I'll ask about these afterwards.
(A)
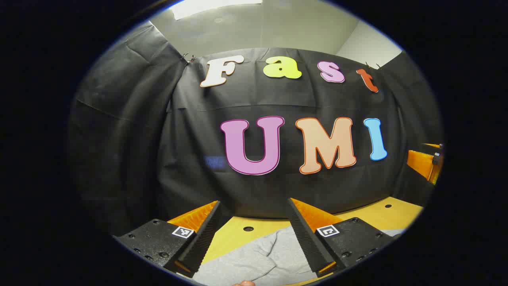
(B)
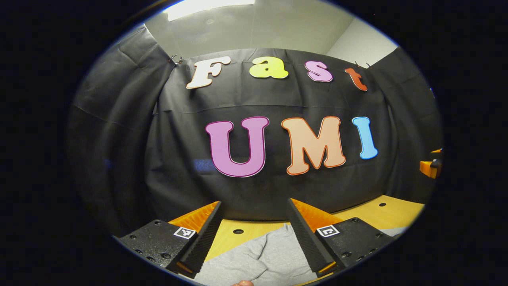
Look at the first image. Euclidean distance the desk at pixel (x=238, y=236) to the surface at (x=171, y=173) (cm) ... 52.7
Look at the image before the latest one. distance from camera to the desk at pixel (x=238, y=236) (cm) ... 44.2
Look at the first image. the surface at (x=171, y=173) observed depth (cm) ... 61.0
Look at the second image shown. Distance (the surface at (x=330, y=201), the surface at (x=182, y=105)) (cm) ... 106.4
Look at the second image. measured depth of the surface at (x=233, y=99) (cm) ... 64.5
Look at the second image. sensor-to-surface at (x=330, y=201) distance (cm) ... 53.3
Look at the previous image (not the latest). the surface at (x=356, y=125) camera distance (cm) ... 55.9
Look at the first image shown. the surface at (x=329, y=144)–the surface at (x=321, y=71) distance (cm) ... 59.5
